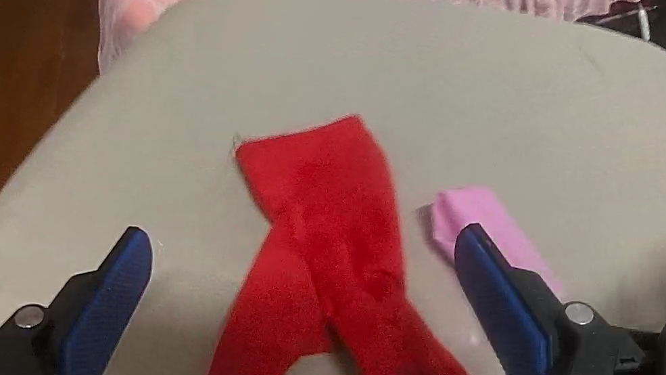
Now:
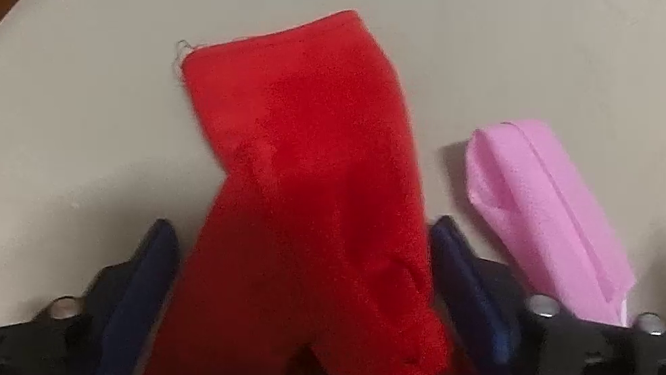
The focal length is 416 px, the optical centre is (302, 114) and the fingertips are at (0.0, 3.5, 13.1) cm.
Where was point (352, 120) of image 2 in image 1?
[355, 189]
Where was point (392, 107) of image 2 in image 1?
[383, 181]
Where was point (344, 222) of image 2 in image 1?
[350, 253]
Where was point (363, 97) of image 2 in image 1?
[363, 174]
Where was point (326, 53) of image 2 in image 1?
[335, 145]
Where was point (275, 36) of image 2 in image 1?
[301, 134]
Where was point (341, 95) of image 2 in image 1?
[347, 173]
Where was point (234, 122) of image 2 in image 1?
[275, 190]
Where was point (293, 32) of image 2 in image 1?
[313, 131]
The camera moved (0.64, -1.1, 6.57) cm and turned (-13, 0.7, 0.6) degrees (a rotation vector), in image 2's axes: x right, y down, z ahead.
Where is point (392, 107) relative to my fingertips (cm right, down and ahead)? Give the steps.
Match in image 1: (383, 181)
Lens distortion: too large to triangulate
Estimated depth: about 13.9 cm
Right of the camera = (x - centre x) * depth / focal length = (392 - 302) * 13.9 / 416 = 3.0 cm
Down from the camera = (y - centre y) * depth / focal length = (107 - 114) * 13.9 / 416 = -0.2 cm
From the fingertips = (right, down, depth) - fingertips = (3.0, -0.2, 13.9) - (0.0, 3.5, 13.1) = (3.0, -3.7, 0.8) cm
Between the fingers? no
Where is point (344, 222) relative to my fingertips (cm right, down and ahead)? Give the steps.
Match in image 1: (350, 253)
Lens distortion: small
Corrected for the turn = (350, 253) rotated by (13, -0.7, -0.6) degrees = (344, 153)
Shift in y = 153 - 222 = -69 px
Pixels from centre = 153 - 114 = 39 px
Depth = (focal length * move down - pixels from centre * move ahead) / shift = (416 * (-1.1) - 39 * 6.57) / (-69) = (-457.6 - 256.23) / (-69) = -713.83 / (-69) = 10.3 cm
Right of the camera = (x - centre x) * depth / focal length = (344 - 302) * 10.3 / 416 = 1.0 cm
Down from the camera = (y - centre y) * depth / focal length = (222 - 114) * 10.3 / 416 = 2.7 cm
From the fingertips = (right, down, depth) - fingertips = (1.0, 2.7, 10.3) - (0.0, 3.5, 13.1) = (1.0, -0.8, -2.8) cm
Between the fingers? maybe
